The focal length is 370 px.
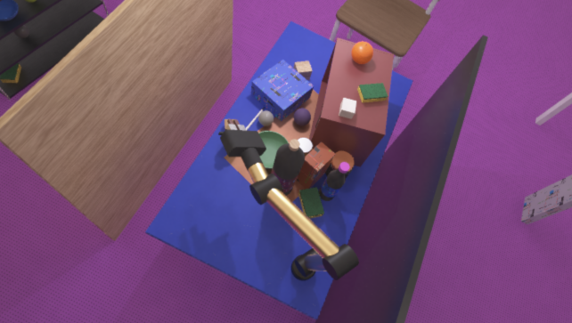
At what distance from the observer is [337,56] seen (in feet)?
4.248

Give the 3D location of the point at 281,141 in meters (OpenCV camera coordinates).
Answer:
(-0.017, -0.073, 1.373)

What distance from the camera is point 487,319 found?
6.077ft

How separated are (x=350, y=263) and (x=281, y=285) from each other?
1.260ft

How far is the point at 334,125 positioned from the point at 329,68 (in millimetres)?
370

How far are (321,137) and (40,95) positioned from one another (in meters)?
0.803

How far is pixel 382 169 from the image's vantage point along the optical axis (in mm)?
1967

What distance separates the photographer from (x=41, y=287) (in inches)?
64.82

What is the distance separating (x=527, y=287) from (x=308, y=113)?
162.5cm

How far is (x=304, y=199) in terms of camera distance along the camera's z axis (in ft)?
4.176

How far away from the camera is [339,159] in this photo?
129.1 centimetres

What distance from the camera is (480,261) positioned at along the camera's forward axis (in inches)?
78.33

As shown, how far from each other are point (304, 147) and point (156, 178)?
980 mm

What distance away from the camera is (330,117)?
3.864 ft

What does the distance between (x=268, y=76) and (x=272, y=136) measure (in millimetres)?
236

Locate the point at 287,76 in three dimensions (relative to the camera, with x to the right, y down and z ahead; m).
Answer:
(0.006, -0.326, 1.437)

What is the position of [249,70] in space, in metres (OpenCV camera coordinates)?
(-0.228, -0.565, 2.327)

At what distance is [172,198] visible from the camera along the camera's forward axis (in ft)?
4.082
